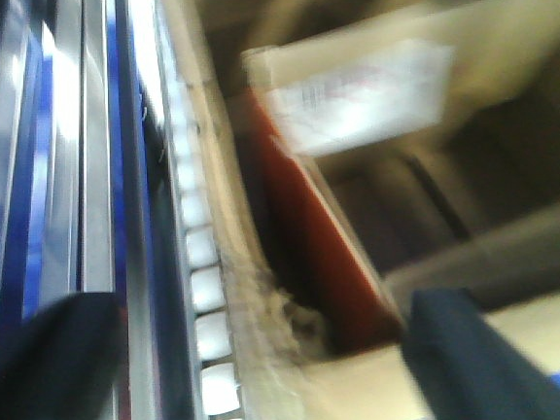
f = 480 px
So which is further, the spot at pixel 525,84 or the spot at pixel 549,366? That's the spot at pixel 525,84.
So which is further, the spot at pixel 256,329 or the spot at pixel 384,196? That's the spot at pixel 384,196.
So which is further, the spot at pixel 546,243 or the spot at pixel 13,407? That's the spot at pixel 546,243.
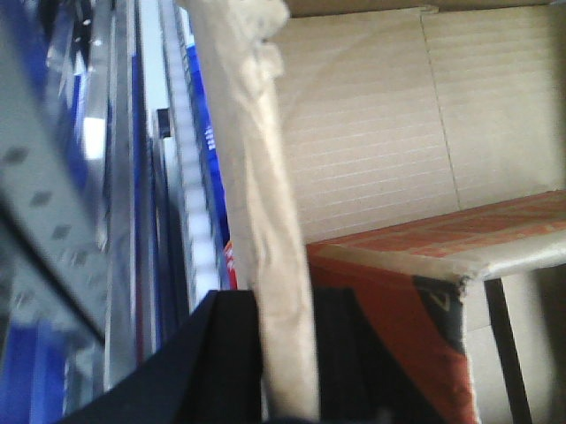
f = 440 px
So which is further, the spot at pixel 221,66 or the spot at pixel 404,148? That's the spot at pixel 404,148.
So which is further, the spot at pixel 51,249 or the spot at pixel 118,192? That's the spot at pixel 118,192.
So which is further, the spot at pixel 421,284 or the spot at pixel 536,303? That's the spot at pixel 536,303.
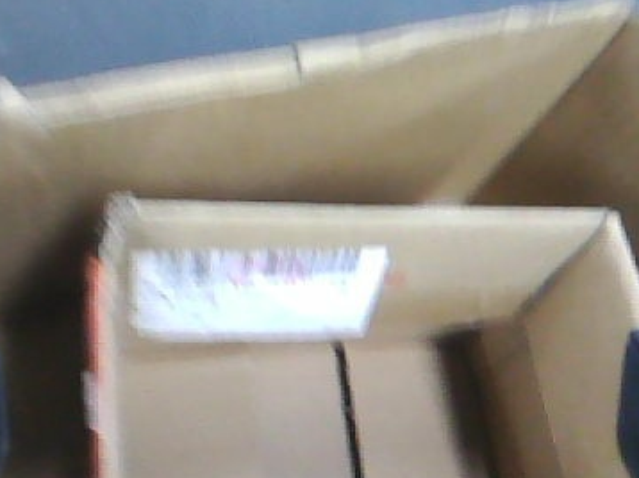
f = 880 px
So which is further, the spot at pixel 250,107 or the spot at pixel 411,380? That's the spot at pixel 411,380.
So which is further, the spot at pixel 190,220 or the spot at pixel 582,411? That's the spot at pixel 582,411.
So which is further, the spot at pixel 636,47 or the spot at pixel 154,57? That's the spot at pixel 154,57.
